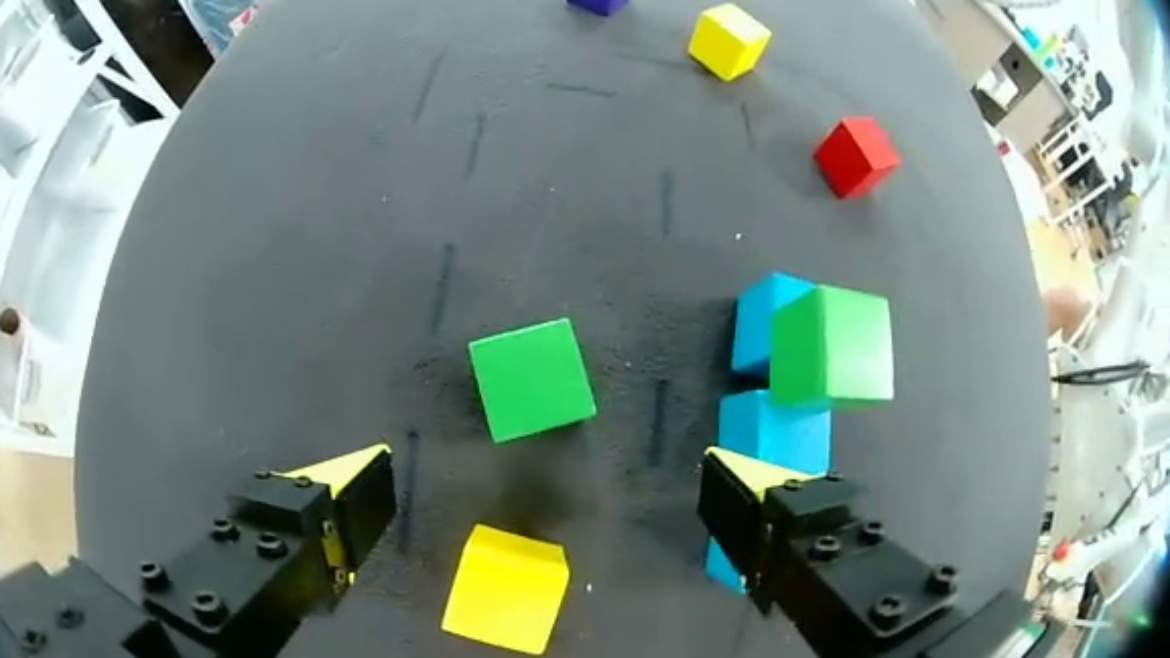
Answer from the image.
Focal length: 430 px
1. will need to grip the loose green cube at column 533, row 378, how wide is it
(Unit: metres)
0.030 m
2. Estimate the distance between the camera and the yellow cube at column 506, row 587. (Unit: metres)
0.097 m
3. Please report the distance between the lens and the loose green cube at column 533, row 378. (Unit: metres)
0.118 m
